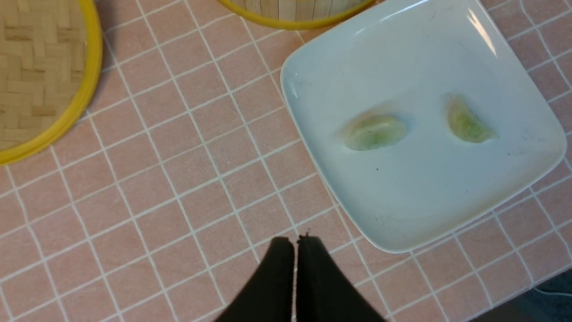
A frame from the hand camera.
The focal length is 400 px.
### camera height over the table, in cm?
41.5 cm

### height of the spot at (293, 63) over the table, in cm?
2.3 cm

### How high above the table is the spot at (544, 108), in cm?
1.7 cm

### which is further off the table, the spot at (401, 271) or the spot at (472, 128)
The spot at (472, 128)

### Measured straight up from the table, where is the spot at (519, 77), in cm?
1.5 cm

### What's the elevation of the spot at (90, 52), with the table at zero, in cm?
1.9 cm

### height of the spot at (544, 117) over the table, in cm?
1.6 cm

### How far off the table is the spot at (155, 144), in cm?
0.0 cm

